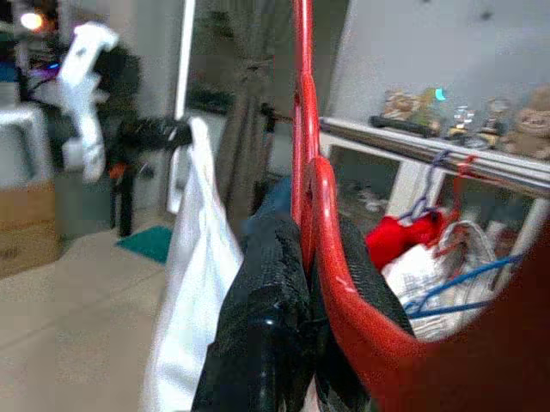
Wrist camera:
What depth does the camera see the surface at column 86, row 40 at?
~10.4in
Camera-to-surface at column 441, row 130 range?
~45.0in
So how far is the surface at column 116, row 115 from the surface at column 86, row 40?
~2.4in
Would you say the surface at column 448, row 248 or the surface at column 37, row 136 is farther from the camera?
The surface at column 448, row 248
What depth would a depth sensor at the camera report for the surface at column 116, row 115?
~11.9in
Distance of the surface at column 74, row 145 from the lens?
~10.8in
